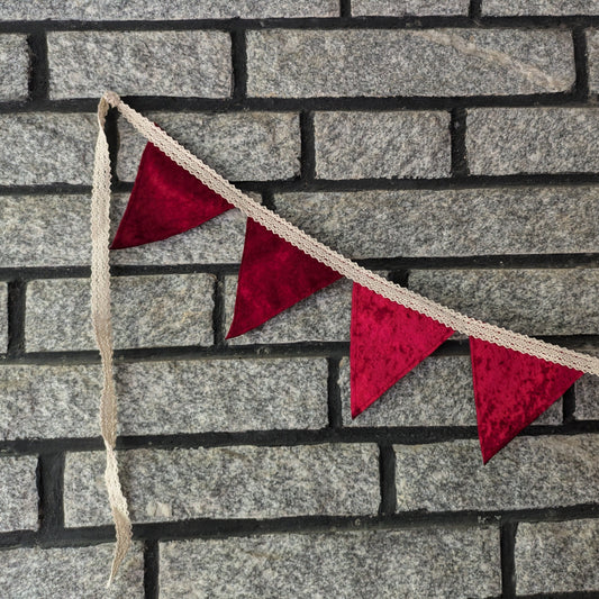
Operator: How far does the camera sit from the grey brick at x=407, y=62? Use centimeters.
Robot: 93.0
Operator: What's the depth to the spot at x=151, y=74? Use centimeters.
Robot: 92.2
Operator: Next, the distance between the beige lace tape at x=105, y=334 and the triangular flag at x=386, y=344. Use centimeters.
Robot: 29.8
